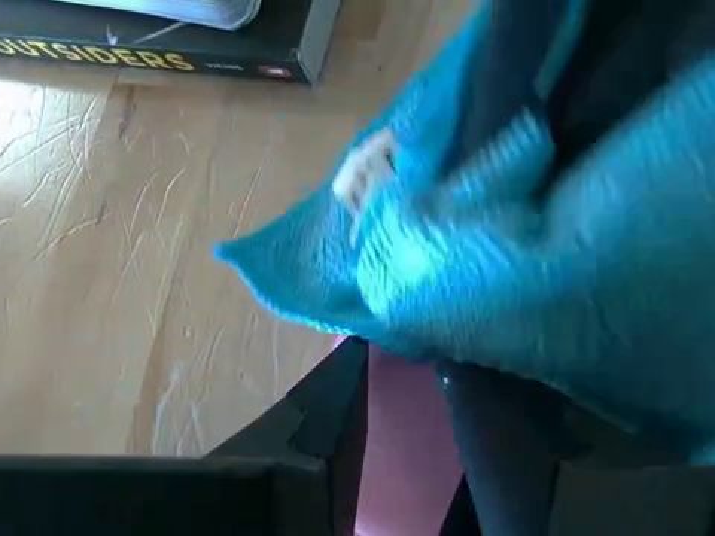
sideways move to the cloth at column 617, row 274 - right: 3 centimetres
